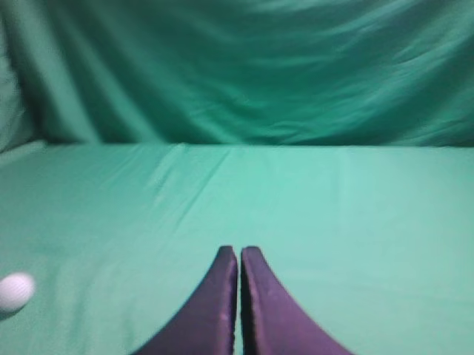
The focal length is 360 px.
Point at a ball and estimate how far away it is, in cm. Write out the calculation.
Location: (15, 291)
Edges: (17, 272), (17, 310)
Apparent size = 310 − 272 = 38 px
Real size ≈ 4.4 cm
Distance from the camera = focal length × real size ÷ apparent size = 360 × 4.4 ÷ 38 = 41.7 cm
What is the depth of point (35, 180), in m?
0.759
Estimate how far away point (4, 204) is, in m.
0.681
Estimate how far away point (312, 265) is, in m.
0.432
